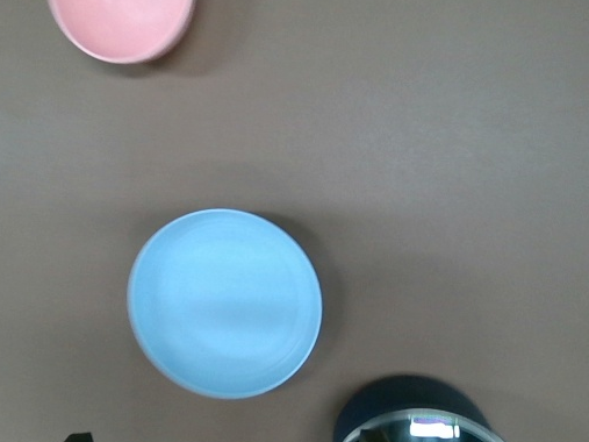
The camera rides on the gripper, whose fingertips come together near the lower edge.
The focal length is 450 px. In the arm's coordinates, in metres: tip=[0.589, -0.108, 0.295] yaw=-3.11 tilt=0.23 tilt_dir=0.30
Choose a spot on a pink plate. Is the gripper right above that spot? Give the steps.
Pink plate: pixel (116, 28)
Spot straight below the gripper: (308, 284)
Offset right in the picture ≈ -0.189 m
Offset up in the picture ≈ 0.251 m
Picture right, in the arm's axes = (cos(yaw), sin(yaw)) = (cos(-3.11), sin(-3.11)) = (-1.000, -0.032)
Picture up, in the arm's axes = (-sin(yaw), cos(yaw)) = (0.032, -1.000)
Move = offset right × picture right + offset up × picture up = -0.189 × (-1.000, -0.032) + 0.251 × (0.032, -1.000) = (0.197, -0.245) m
Goal = tip + move = (0.589, -0.108) + (0.197, -0.245) = (0.786, -0.353) m
Length of the move = √(0.197² + (-0.245)²) = 0.314 m
Lined up (within 0.02 m)? 0.314 ≥ 0.02, so no
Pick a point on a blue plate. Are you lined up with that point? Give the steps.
Blue plate: pixel (224, 296)
Spot straight below the gripper: (308, 284)
Offset right in the picture ≈ -0.088 m
Offset up in the picture ≈ -0.016 m
Picture right, in the arm's axes = (cos(yaw), sin(yaw)) = (cos(-3.11), sin(-3.11)) = (-1.000, -0.032)
Picture up, in the arm's axes = (-sin(yaw), cos(yaw)) = (0.032, -1.000)
Move = offset right × picture right + offset up × picture up = -0.088 × (-1.000, -0.032) + (-0.016) × (0.032, -1.000) = (0.087, 0.019) m
Goal = tip + move = (0.589, -0.108) + (0.087, 0.019) = (0.676, -0.089) m
Length of the move = √(0.087² + 0.019²) = 0.089 m
Lined up (within 0.02 m)? 0.089 ≥ 0.02, so no
